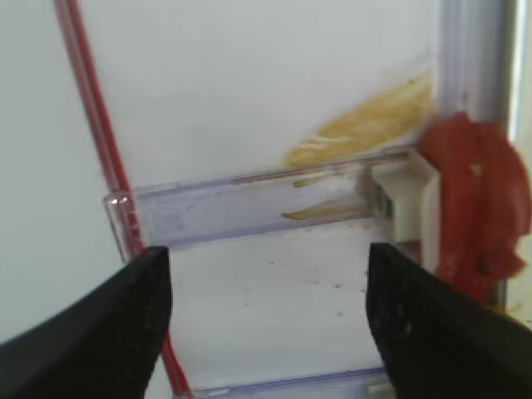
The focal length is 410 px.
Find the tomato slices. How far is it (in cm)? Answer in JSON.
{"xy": [470, 209], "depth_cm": 15.5}
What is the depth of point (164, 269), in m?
0.113
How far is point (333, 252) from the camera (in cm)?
22.3
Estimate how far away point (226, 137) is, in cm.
20.2
